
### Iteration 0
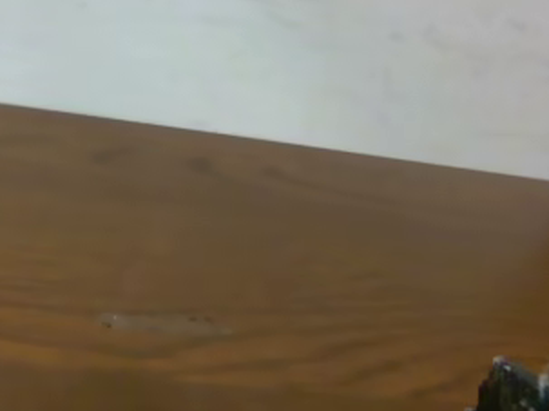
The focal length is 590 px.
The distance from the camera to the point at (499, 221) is 60.1 cm.

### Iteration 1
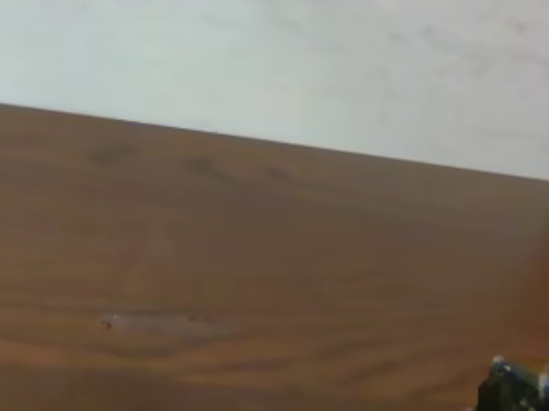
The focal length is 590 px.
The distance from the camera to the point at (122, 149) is 53.2 cm.
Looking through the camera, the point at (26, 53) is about 53.5 cm away.

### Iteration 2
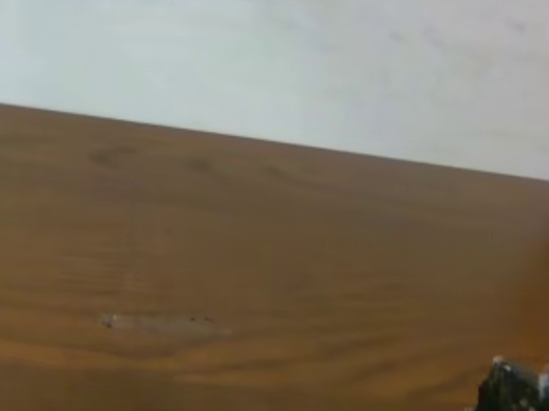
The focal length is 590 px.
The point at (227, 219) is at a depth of 47.6 cm.
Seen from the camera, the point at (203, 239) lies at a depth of 44.3 cm.
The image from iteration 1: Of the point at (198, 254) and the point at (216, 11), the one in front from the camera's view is the point at (198, 254).

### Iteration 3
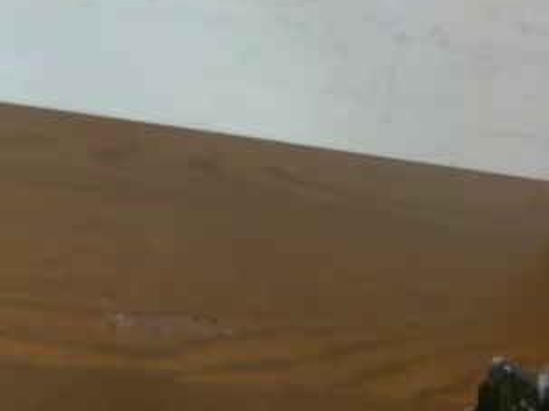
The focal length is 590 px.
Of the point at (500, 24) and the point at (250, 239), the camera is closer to the point at (250, 239).

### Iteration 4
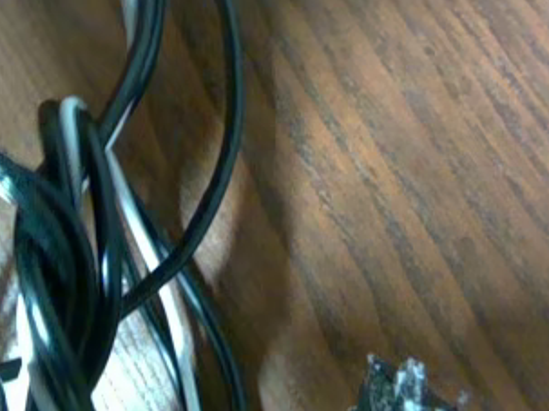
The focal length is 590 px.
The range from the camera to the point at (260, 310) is 16.2 cm.

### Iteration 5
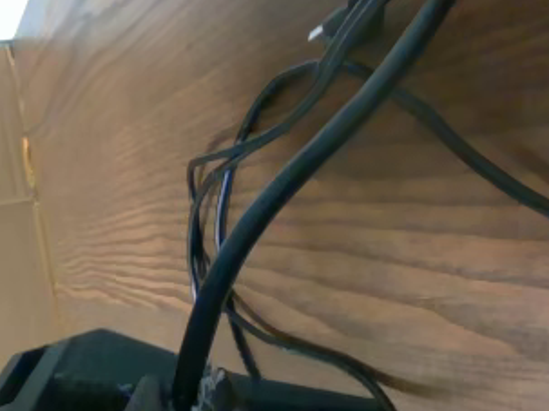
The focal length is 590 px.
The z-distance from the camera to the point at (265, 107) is 28.7 cm.
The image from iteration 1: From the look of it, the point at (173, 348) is 33.7 cm from the camera.
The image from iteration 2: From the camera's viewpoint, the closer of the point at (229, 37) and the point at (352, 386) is the point at (352, 386).
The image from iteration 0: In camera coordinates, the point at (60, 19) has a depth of 52.6 cm.
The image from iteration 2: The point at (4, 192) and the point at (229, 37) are 26.7 cm apart.
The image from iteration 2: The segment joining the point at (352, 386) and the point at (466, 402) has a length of 7.0 cm.
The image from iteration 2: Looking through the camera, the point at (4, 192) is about 42.4 cm away.
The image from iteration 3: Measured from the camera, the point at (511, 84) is 66.0 cm away.
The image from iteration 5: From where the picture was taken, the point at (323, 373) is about 28.0 cm away.
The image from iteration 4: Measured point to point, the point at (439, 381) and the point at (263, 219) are 6.1 cm apart.
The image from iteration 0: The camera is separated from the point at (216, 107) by 60.5 cm.
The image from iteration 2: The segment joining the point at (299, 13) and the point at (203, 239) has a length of 26.0 cm.
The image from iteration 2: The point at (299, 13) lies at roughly 57.7 cm from the camera.
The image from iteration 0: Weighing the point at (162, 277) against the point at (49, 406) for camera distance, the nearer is the point at (49, 406).
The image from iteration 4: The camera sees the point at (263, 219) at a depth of 16.6 cm.
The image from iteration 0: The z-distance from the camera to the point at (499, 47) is 64.0 cm.
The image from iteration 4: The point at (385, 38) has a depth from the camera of 17.4 cm.
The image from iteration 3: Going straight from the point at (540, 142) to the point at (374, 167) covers 19.9 cm.
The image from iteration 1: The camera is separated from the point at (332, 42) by 59.7 cm.
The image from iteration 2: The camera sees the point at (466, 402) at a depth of 36.8 cm.
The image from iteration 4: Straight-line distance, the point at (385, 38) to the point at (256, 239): 6.7 cm.
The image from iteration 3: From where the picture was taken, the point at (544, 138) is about 70.1 cm away.
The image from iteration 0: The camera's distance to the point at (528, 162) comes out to 71.6 cm.
